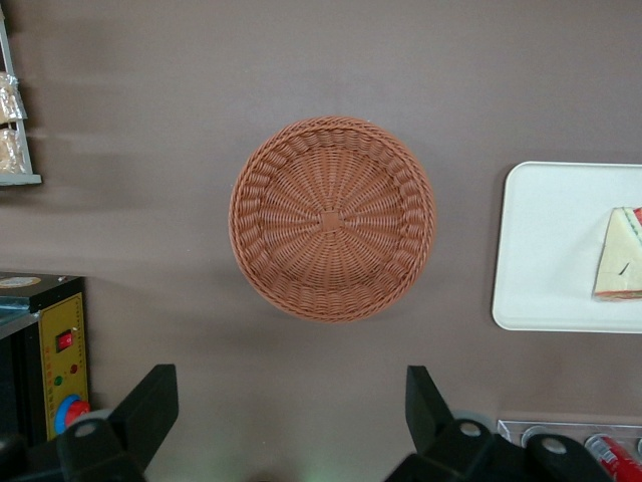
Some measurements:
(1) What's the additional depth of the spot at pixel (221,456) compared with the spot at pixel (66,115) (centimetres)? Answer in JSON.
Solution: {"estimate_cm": 9.0}
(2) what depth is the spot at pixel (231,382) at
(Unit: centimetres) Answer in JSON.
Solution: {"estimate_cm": 65.0}
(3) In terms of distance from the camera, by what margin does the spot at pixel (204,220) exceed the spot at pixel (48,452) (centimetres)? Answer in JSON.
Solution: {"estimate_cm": 50.4}
